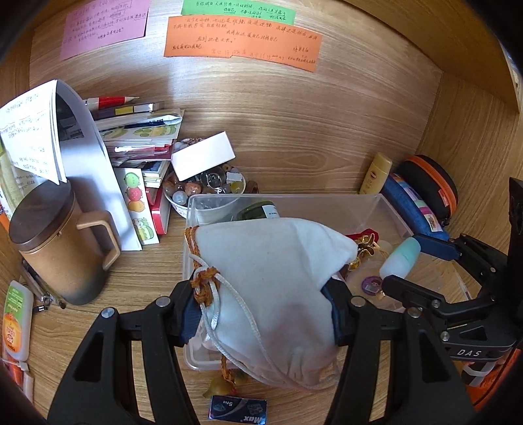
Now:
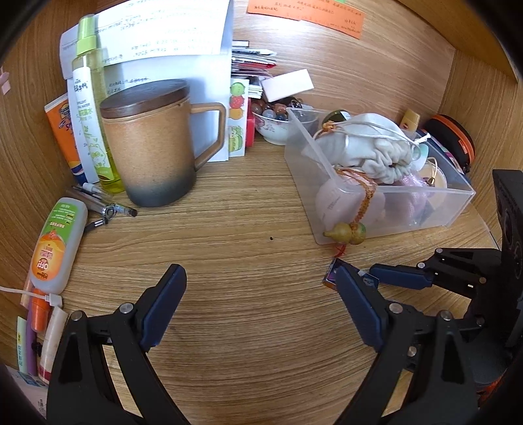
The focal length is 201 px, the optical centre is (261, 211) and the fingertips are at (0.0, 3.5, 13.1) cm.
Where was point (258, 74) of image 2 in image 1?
[153, 157]
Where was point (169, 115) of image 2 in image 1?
[52, 247]
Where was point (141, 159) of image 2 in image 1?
[48, 278]
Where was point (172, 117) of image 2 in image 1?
[54, 248]
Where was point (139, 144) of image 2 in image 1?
[40, 269]
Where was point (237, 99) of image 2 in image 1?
[135, 191]
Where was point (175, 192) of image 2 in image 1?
[87, 295]
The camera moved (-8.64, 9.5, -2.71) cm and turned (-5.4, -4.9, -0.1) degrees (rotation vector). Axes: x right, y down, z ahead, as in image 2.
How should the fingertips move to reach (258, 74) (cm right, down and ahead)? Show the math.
In image 1: (153, 157)
Lens distortion: too large to triangulate
Depth by eye ≈ 19.9 cm
Right of the camera ≈ -0.4 cm
Down from the camera ≈ -16.4 cm
From the fingertips = (right, down, depth) - fingertips = (-0.4, -16.4, 19.9) - (0.0, 3.5, 13.1) = (-0.4, -19.9, 6.8) cm
Would closing now pinch that exact spot? no
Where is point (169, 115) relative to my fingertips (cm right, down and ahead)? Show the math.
In image 1: (52, 247)
Lens distortion: too large to triangulate
Depth by eye ≈ 13.4 cm
Right of the camera ≈ -7.3 cm
Down from the camera ≈ -7.6 cm
From the fingertips = (right, down, depth) - fingertips = (-7.3, -7.6, 13.4) - (0.0, 3.5, 13.1) = (-7.3, -11.1, 0.3) cm
Would closing now pinch that exact spot? no
